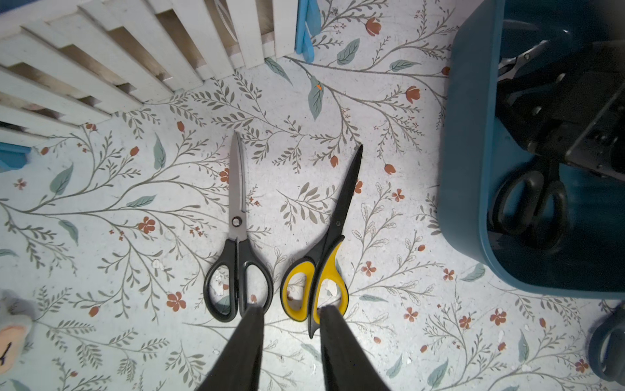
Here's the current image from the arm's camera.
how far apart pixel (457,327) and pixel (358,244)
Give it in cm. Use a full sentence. The distance of pixel (457,327) from pixel (358,244) is about 12.3cm.
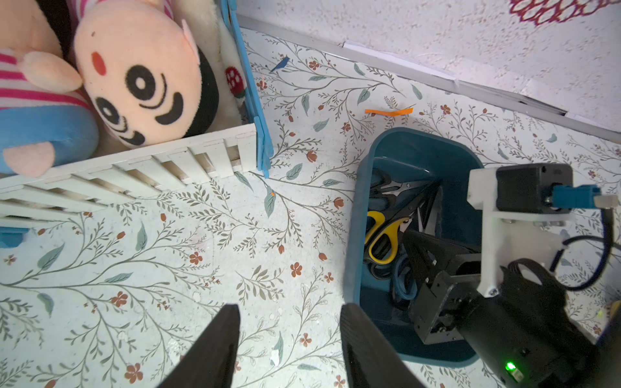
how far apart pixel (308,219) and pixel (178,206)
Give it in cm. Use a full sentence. The distance of pixel (308,219) from pixel (178,206) is about 16.9cm.
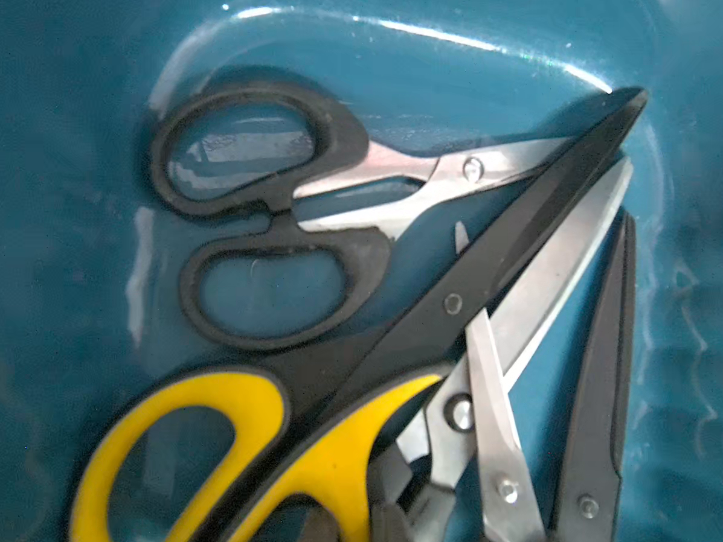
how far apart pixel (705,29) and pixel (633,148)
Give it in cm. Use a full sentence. The distance of pixel (705,29) from pixel (633,148) is about 2.9cm.
